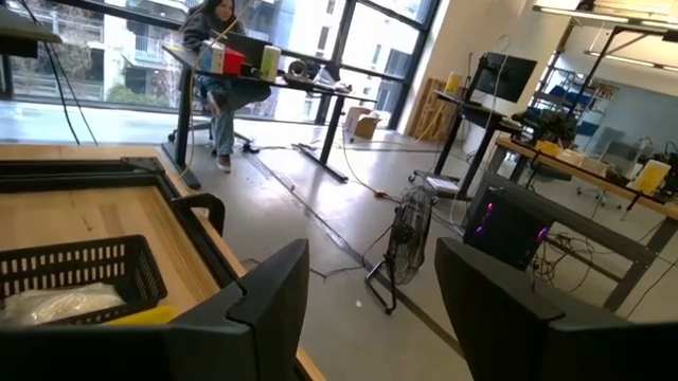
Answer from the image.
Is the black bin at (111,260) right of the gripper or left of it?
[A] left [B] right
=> [A]
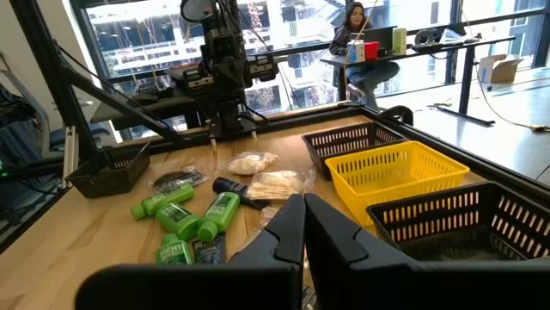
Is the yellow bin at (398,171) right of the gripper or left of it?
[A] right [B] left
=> [A]
